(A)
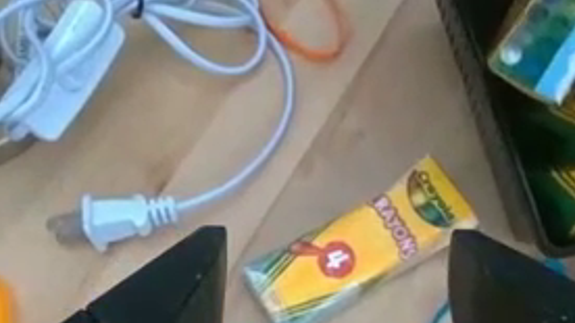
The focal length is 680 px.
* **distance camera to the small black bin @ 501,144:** 26.9 cm
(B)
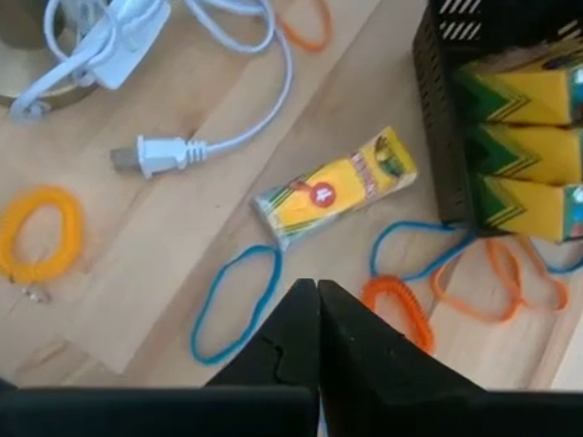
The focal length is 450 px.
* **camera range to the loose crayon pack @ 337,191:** 26.3 cm
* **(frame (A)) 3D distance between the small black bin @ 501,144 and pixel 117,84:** 18.0 cm
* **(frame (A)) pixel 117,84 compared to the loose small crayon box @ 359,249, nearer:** the loose small crayon box @ 359,249
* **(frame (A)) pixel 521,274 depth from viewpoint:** 8.7 cm
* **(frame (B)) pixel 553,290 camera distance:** 30.4 cm
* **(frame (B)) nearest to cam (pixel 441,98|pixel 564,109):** pixel 564,109
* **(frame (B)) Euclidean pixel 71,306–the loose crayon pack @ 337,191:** 16.2 cm
